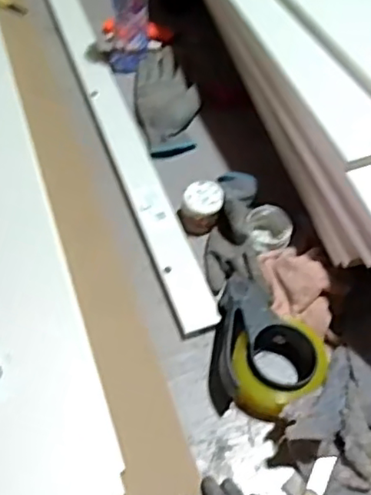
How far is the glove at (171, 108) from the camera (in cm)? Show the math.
Opposite edges: (151, 50), (184, 151)
True size ~ 17.0 cm
Apparent size = sqrt((184 - 151)**2 + (151 - 50)**2) = 106 px
Focal length ~ 600 px
Depth = focal length * true size / apparent size = 600 * 17.0 / 106 = 96.2 cm
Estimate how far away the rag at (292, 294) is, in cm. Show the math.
Opposite edges: (292, 247), (319, 336)
True size ~ 11.9 cm
Apparent size = sqrt((319 - 292)**2 + (336 - 247)**2) = 93 px
Depth = focal length * true size / apparent size = 600 * 11.9 / 93 = 76.8 cm
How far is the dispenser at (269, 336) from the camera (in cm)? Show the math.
Opposite edges: (251, 280), (251, 416)
True size ~ 16.3 cm
Apparent size = 416 - 280 = 136 px
Depth = focal length * true size / apparent size = 600 * 16.3 / 136 = 71.9 cm
